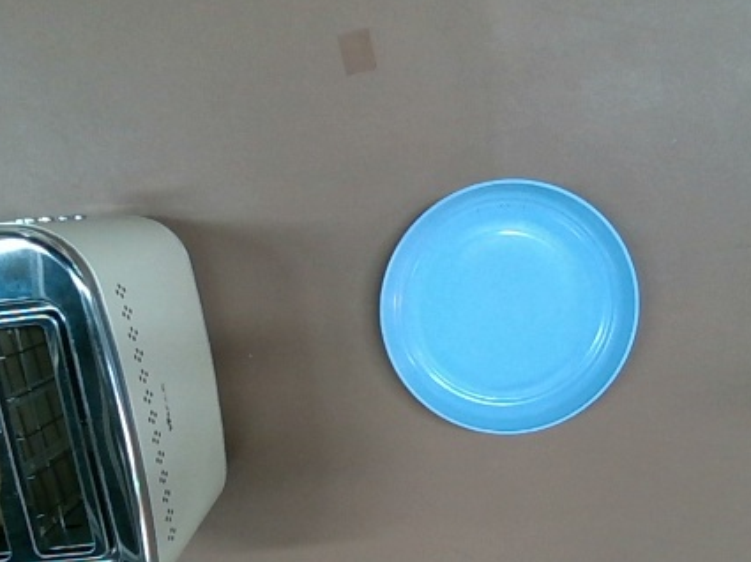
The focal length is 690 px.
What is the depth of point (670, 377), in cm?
55.9
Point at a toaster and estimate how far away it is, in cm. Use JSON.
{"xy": [69, 320], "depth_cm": 37.4}
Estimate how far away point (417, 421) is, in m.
0.572
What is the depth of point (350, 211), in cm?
53.6
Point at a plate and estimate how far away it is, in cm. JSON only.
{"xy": [509, 303], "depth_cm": 54.1}
